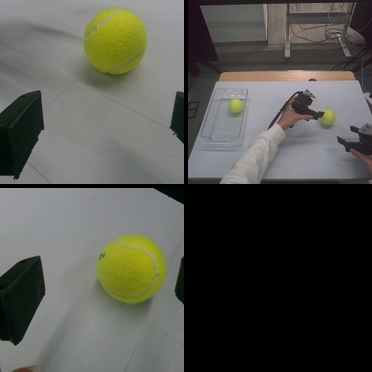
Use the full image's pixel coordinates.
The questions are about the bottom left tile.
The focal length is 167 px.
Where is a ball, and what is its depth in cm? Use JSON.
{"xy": [132, 268], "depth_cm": 13.6}
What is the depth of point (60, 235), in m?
0.212
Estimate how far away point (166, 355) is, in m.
0.167
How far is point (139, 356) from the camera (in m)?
0.161
